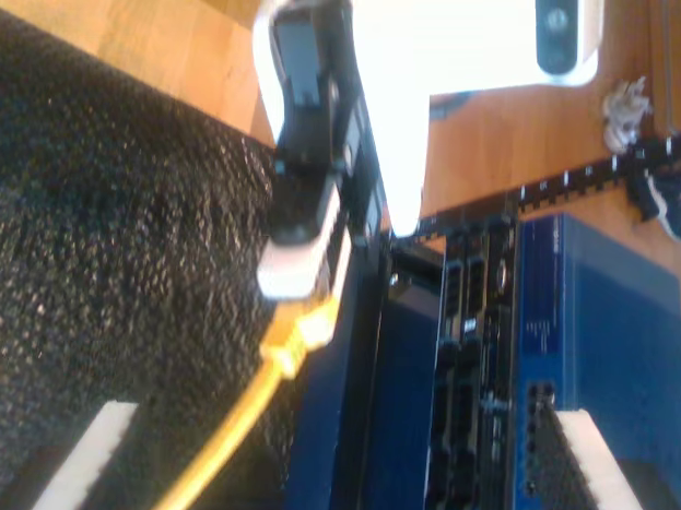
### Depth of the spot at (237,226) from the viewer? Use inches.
23.9 inches or so.

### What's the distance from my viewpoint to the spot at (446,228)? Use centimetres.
About 66.7 centimetres.

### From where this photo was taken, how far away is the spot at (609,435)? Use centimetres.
Somewhere near 55.3 centimetres.

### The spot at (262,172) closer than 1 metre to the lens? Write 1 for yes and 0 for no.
1

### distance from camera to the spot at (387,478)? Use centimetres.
The camera is 65.2 centimetres from the spot at (387,478).

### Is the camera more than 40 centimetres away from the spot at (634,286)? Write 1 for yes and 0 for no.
1

